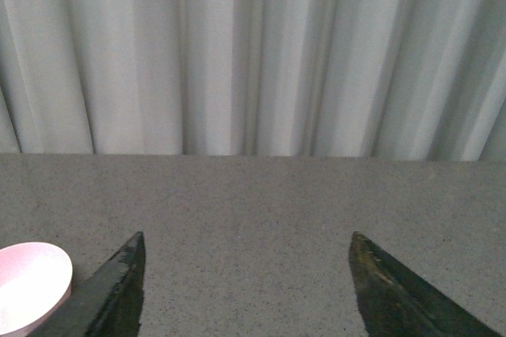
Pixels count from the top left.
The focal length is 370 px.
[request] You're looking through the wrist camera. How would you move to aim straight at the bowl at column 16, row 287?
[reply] Left 24.1 cm; down 28.2 cm.
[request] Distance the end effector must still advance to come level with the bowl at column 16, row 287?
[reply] Roughly 22.4 cm.
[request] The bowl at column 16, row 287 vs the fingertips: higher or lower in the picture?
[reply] Lower.
